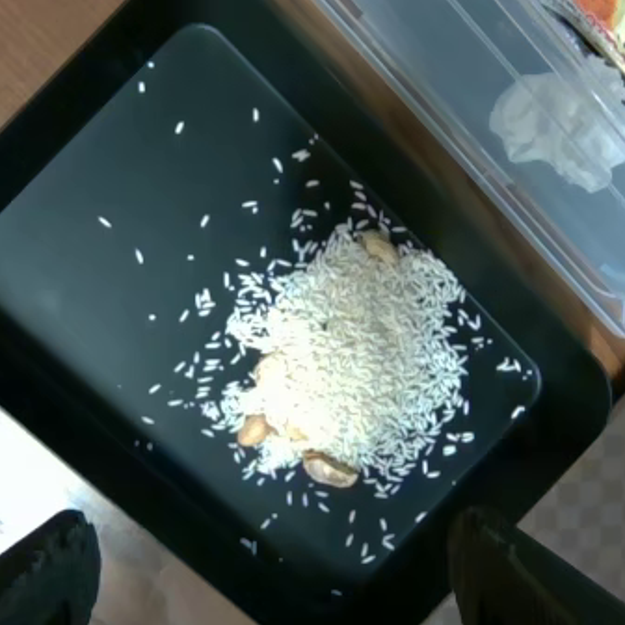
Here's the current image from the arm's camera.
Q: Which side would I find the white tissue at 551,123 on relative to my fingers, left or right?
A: Right.
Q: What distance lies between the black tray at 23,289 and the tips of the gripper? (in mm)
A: 213 mm.
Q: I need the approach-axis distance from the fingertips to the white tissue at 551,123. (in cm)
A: 17.4 cm.
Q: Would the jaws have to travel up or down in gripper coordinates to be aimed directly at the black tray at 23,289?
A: Down.
